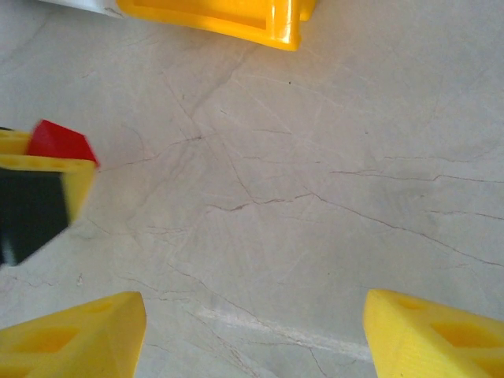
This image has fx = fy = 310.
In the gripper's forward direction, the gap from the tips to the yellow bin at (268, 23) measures 0.095 metres.
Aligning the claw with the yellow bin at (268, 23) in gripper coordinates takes 0.008 metres right and 0.079 metres up.
